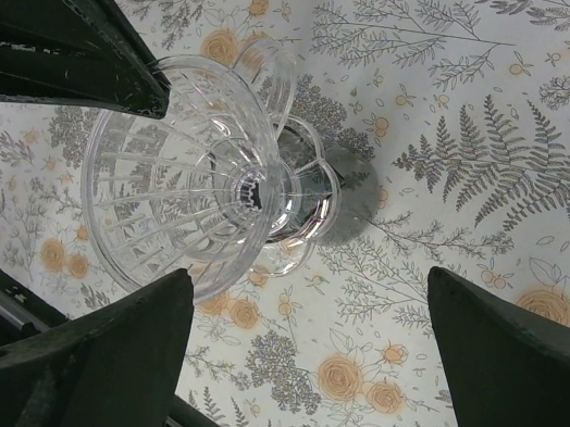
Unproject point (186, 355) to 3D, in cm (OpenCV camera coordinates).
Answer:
(-9.9, 14.4, 43.2)

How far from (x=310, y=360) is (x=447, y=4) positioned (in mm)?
321

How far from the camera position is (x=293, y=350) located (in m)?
0.385

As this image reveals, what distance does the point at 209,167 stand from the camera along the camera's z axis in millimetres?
212

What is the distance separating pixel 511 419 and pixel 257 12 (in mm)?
401

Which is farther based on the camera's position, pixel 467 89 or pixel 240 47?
pixel 240 47

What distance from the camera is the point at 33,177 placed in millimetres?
521

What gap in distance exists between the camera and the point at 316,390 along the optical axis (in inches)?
14.80

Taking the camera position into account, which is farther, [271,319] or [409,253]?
[271,319]

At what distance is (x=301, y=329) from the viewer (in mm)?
382

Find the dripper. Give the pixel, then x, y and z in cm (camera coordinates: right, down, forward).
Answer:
[184,188], at (-4.9, -1.2, 21.3)

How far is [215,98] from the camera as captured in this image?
192 mm

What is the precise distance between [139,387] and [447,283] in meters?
0.089

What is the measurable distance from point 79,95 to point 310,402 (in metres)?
0.313

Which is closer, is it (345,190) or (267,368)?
(345,190)

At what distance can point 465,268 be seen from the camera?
32.7 cm

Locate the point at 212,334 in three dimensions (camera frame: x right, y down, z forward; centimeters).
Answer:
(-7.1, 11.9, 42.0)

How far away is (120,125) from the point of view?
199 mm
